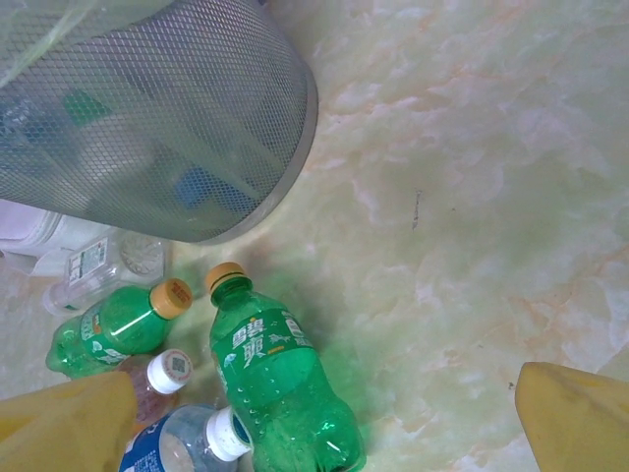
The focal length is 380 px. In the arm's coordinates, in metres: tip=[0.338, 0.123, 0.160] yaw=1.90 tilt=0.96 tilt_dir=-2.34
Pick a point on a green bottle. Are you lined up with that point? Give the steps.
Green bottle: at (302, 428)
Where the gripper would land if it went straight down: (475, 385)
Offset right in the picture ≈ -0.074 m
Offset up in the picture ≈ -0.018 m
Picture right, in the arm's axes = (cos(yaw), sin(yaw)) = (cos(1.90), sin(1.90)) = (-0.323, 0.946)
Picture up, in the arm's axes = (-sin(yaw), cos(yaw)) = (-0.946, -0.323)
Move = offset right × picture right + offset up × picture up = -0.074 × (-0.323, 0.946) + (-0.018) × (-0.946, -0.323) = (0.041, -0.064) m
Target = tip + move = (0.338, 0.123) + (0.041, -0.064) = (0.379, 0.059) m
Distance to move = √(0.041² + (-0.064)²) = 0.076 m
Lined up (within 0.02 m)? 0.076 ≥ 0.02, so no
